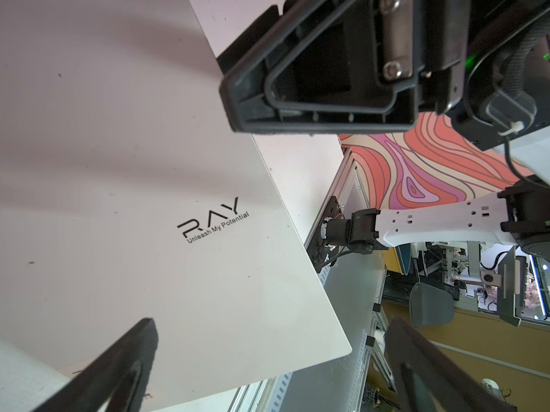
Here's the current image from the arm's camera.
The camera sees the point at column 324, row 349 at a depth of 19 centimeters.
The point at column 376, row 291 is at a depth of 91 centimeters.
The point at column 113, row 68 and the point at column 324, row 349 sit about 22 centimeters from each other.
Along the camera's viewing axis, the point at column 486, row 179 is 64 centimeters out.
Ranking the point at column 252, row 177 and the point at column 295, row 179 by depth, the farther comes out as the point at column 295, row 179.
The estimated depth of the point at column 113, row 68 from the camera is 10 centimeters.
